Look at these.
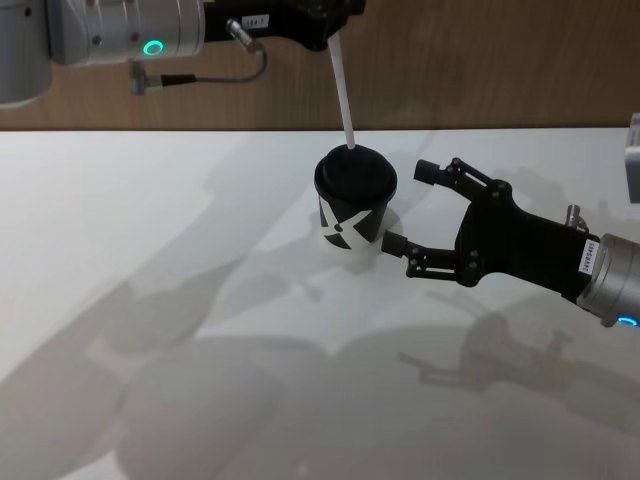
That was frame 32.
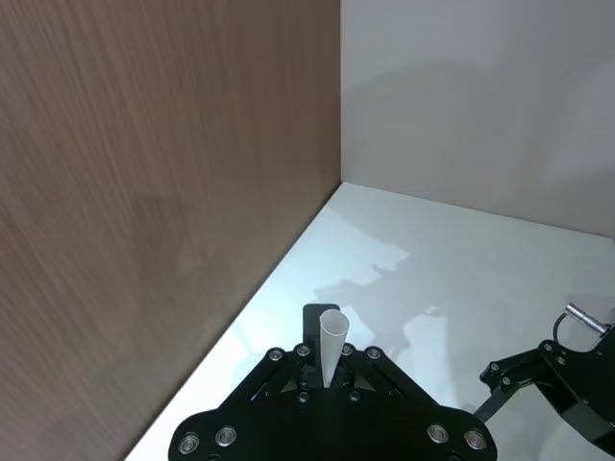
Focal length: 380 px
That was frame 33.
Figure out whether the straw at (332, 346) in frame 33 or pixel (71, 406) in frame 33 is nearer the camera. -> straw at (332, 346) in frame 33
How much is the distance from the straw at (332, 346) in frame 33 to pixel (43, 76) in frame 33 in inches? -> 10.0
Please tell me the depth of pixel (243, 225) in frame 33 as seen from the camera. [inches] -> 20.4
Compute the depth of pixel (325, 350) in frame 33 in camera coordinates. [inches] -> 6.0
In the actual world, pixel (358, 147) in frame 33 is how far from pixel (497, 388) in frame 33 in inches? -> 23.1
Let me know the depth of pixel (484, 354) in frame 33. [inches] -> 19.1
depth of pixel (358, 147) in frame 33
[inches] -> 30.2
